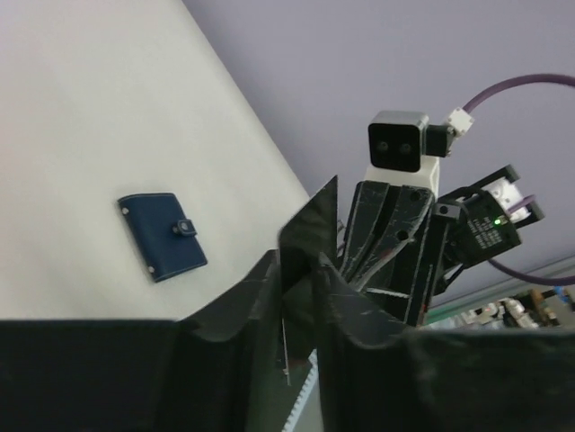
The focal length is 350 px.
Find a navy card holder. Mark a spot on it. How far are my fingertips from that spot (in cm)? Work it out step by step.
Where the fingertips would meet: at (294, 262), depth ≈ 14.9 cm
Navy card holder: at (163, 231), depth ≈ 41.0 cm
Forward = object depth − fingertip depth = 41.0 − 14.9 = 26.1 cm
Right of the fingertips ≈ -15.2 cm
Down from the fingertips ≈ -0.1 cm
Straight-line distance = √(forward² + right² + down²) = √(26.1² + (-15.2)² + (-0.1)²) = 30.2 cm
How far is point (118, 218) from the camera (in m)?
0.390
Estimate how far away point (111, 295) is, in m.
0.344
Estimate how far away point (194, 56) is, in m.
0.692
